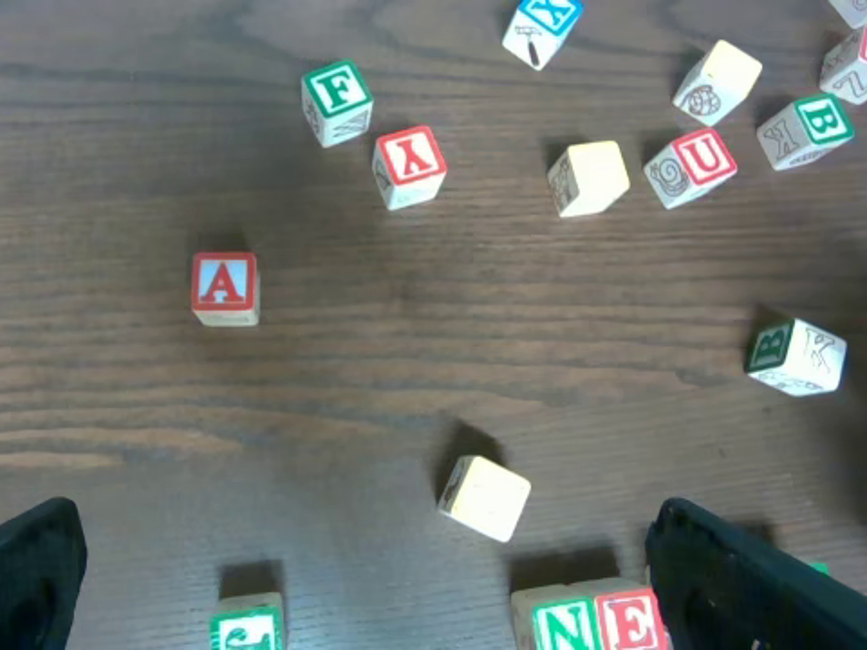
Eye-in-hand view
My hand camera: how far up or down to the block at x=721, y=80 from my aim? Approximately 0.051 meters up.
Give the two-axis move, ignoring depth, that centers the gripper on the pale cube at x=587, y=177. Move 0.123 meters right and 0.005 meters up to align with the pale cube at x=587, y=177.
Side of the block at x=721, y=80 with respect to the end effector: left or right? Right for the block at x=721, y=80.
